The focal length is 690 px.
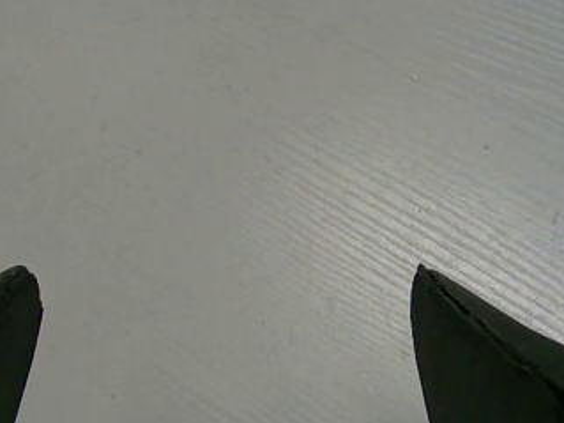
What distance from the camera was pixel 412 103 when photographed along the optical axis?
0.975 ft

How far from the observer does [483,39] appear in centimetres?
29.8

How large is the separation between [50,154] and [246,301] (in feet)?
0.417

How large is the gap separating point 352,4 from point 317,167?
80 millimetres

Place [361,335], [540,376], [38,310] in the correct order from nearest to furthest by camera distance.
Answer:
[540,376], [38,310], [361,335]

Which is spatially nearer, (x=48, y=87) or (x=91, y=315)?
(x=91, y=315)

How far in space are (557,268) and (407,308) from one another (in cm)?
5.8

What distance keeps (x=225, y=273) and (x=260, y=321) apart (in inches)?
1.03

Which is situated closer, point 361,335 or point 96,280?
point 361,335

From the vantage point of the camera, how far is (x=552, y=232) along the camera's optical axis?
268 millimetres

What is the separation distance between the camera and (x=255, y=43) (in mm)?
325

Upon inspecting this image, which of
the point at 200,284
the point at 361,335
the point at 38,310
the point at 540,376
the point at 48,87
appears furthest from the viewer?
the point at 48,87

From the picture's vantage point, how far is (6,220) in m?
0.331

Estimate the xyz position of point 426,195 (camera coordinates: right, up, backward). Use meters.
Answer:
(0.059, 0.006, -0.284)

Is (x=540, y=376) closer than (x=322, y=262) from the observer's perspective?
Yes

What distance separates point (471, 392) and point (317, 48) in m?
0.229

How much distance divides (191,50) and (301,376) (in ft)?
0.532

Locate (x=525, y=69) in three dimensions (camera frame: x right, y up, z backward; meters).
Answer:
(0.101, 0.059, -0.289)

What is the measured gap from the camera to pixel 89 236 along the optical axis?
317 mm

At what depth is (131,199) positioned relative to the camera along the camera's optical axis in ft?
1.039

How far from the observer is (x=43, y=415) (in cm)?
29.6

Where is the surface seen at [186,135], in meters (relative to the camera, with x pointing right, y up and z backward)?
(-0.044, 0.035, -0.319)

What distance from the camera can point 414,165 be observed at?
0.289m
